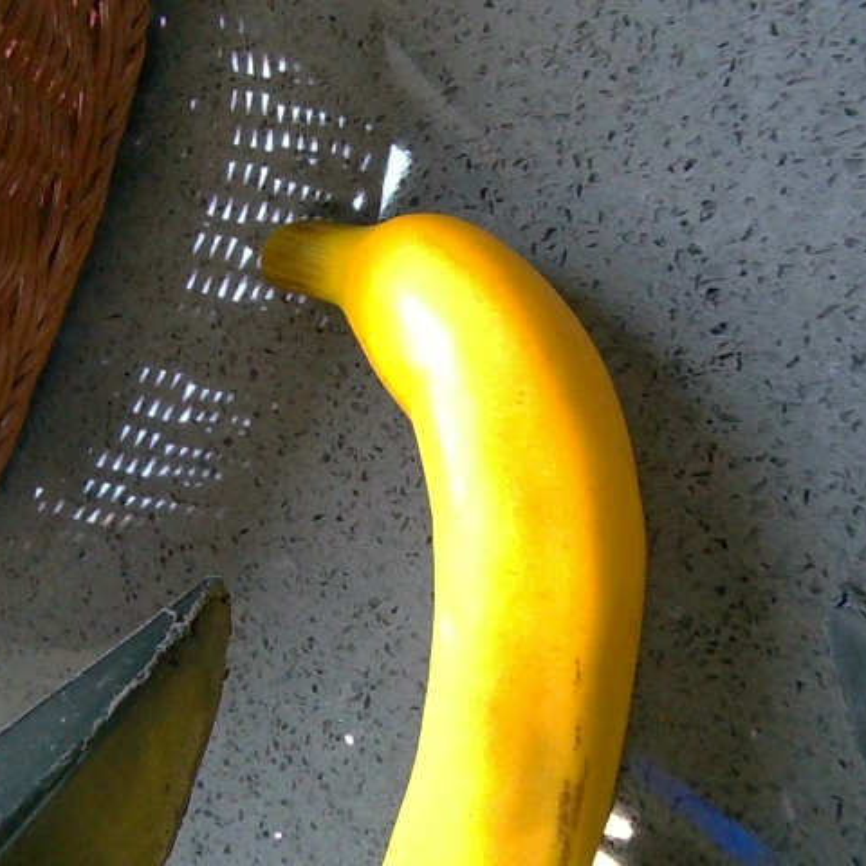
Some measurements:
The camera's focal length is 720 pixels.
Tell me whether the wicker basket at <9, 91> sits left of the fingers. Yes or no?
yes
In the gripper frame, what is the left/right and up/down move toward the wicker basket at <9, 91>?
left by 4.0 inches and up by 2.3 inches
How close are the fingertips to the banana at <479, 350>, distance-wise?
1.7 inches
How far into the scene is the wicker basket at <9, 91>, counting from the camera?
5.6 inches
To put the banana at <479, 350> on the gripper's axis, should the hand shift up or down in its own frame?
up
